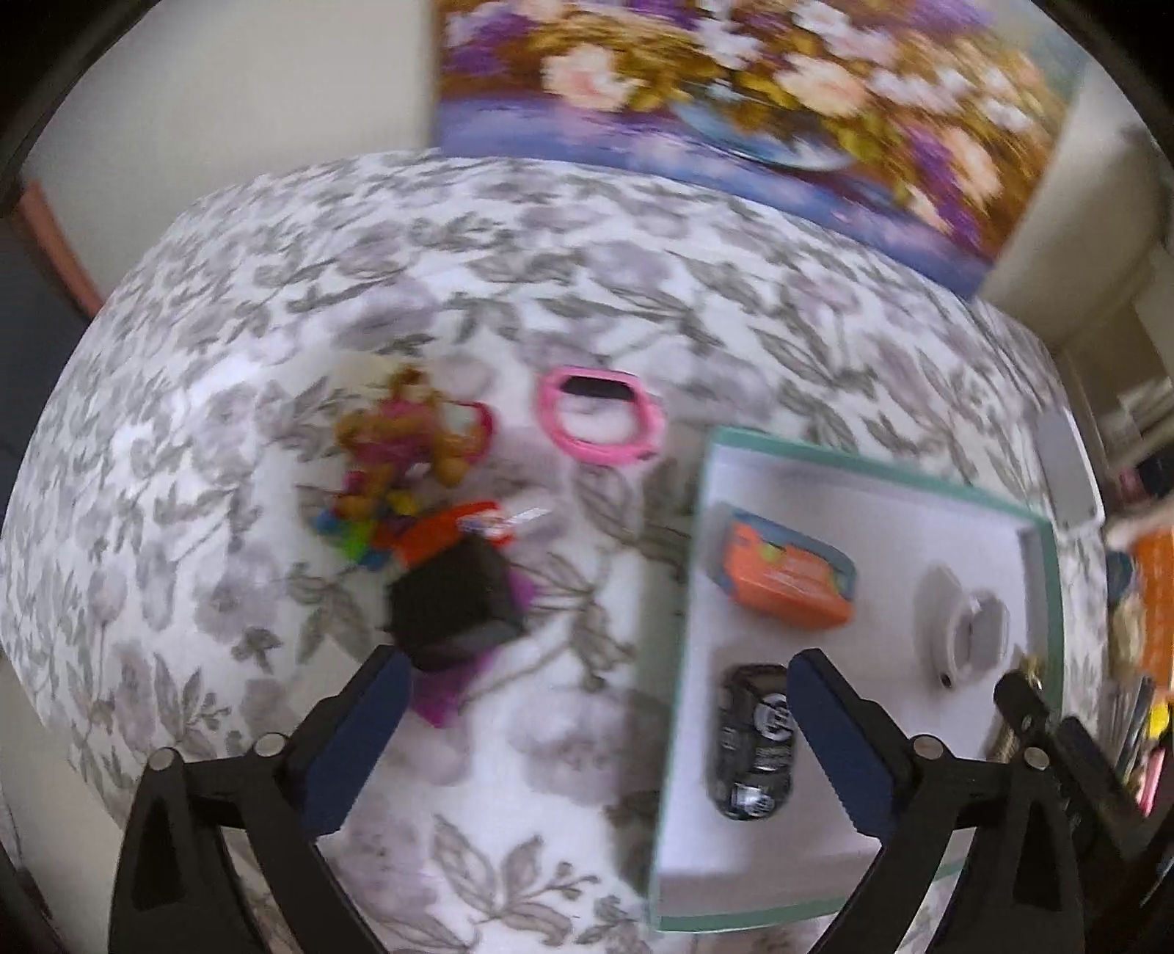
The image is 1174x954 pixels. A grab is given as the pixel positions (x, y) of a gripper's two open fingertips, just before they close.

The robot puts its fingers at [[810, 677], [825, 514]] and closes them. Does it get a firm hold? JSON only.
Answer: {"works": true}

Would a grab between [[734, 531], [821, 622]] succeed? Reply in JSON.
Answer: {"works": false, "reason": "too_narrow"}

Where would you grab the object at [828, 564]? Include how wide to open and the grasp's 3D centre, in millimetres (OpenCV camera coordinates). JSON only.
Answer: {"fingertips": [[761, 639], [793, 520]], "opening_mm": 63, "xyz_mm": [89, 30, 203]}

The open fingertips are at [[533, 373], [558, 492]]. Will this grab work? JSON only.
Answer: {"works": false, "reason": "slips"}

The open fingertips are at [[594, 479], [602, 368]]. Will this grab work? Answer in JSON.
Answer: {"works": true}

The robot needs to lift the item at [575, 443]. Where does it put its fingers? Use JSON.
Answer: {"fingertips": [[577, 494], [612, 357]]}

